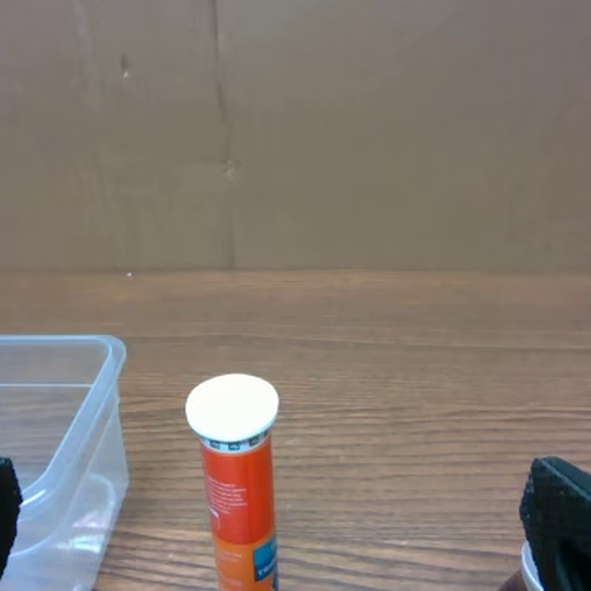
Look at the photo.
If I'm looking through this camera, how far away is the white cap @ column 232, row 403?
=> Close to 7.8in.
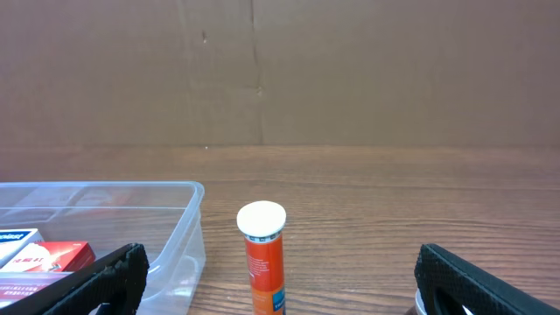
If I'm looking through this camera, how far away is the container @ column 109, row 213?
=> Close to 13.6in.
